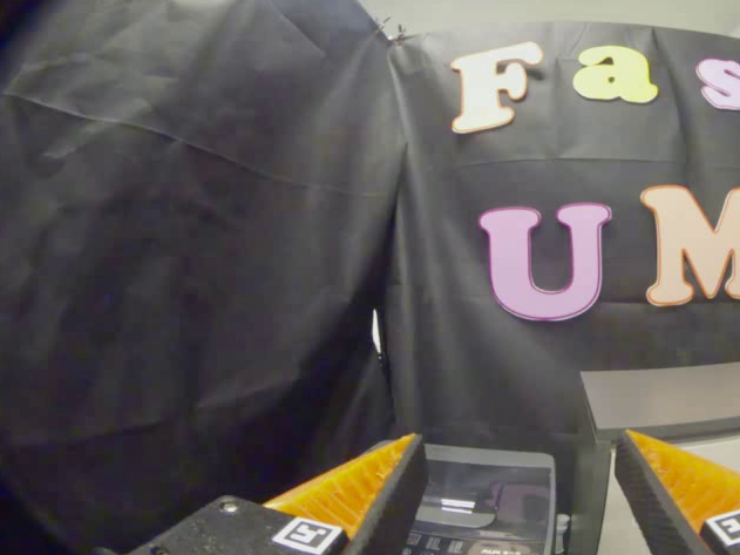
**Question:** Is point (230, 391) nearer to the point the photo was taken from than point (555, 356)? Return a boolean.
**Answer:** true

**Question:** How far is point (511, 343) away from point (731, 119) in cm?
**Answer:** 88.7 centimetres

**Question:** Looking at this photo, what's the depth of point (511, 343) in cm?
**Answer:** 83.8 centimetres

